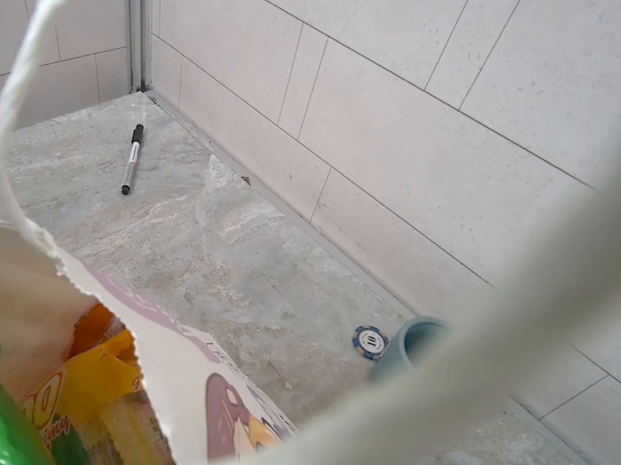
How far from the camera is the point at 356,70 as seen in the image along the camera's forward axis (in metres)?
0.51

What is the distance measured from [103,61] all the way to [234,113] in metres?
0.27

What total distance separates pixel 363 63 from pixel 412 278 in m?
0.23

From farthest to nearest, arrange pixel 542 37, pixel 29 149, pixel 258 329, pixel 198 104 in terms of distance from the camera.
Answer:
pixel 198 104
pixel 29 149
pixel 258 329
pixel 542 37

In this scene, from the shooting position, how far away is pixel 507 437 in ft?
1.53

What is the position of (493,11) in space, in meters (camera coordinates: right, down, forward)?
(0.139, -0.165, 0.419)

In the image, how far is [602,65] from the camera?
39.2cm

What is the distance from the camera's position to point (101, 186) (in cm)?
53.3

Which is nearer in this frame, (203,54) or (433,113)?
(433,113)

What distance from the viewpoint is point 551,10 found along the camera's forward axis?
398 mm

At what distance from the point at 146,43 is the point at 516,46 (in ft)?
1.86

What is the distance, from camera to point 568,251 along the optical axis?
1.461 ft

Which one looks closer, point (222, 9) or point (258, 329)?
point (258, 329)

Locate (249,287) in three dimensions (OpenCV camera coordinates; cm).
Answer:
(-7.4, 6.2, 49.4)

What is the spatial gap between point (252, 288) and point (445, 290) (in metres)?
0.22

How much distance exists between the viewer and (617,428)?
47.2 centimetres

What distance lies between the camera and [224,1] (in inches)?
23.37
